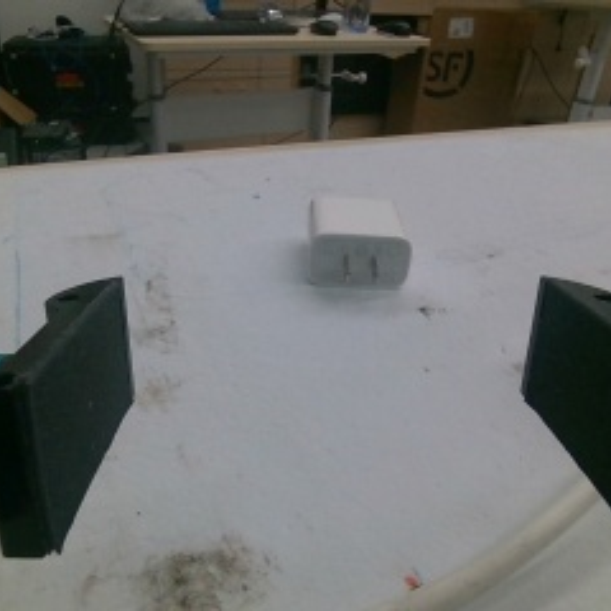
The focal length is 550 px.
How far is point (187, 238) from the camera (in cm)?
30.4
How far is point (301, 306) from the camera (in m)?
0.248
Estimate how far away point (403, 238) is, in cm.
24.7
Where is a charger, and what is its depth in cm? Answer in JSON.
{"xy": [360, 248], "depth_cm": 24.9}
